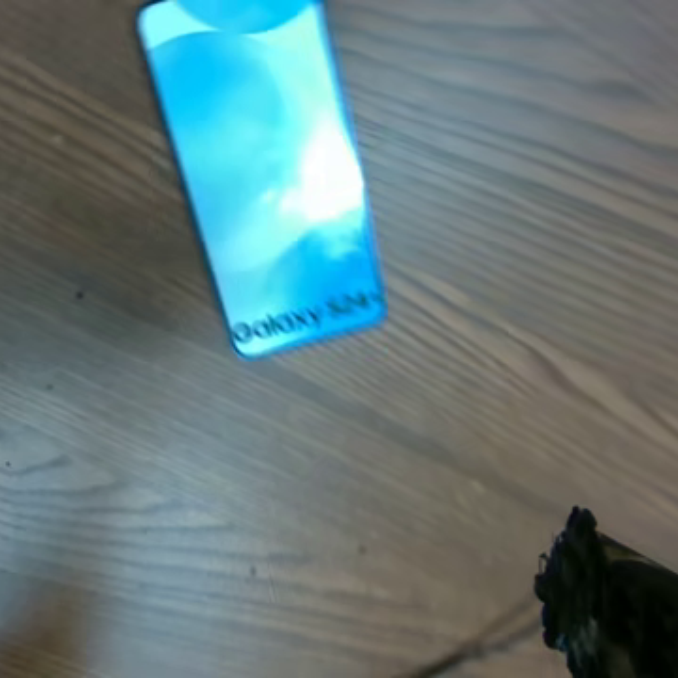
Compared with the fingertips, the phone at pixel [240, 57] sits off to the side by 1.2 centimeters to the left.
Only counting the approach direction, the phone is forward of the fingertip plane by 20.2 centimeters.
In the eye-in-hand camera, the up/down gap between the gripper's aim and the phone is 6.6 centimeters up.
